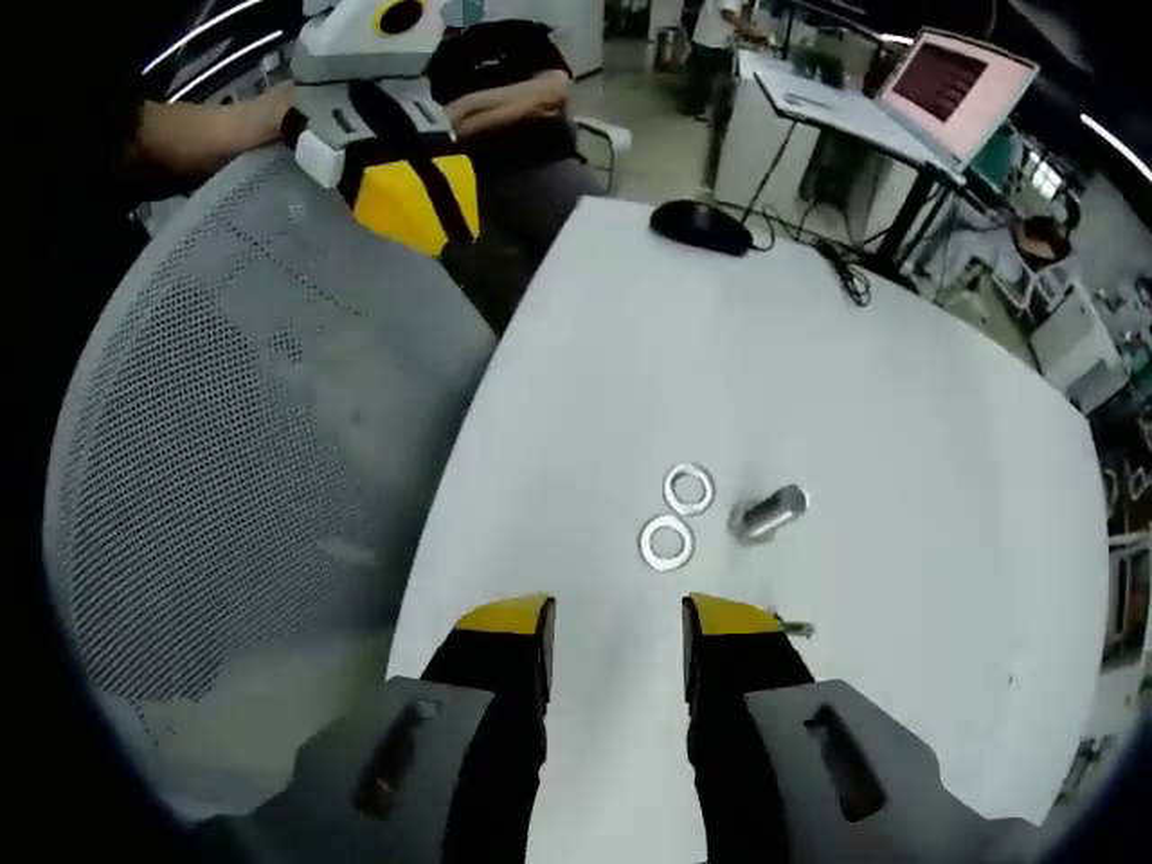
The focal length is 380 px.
Question: the washer at 666,521, width
A rough figure will do. Tell me briefly.
Answer: About 0.03 metres across.

Question: Please identify which of the washer at 666,521 and the black mouse is nearest the camera. Answer in a sentence.
Answer: The washer is nearer the lens.

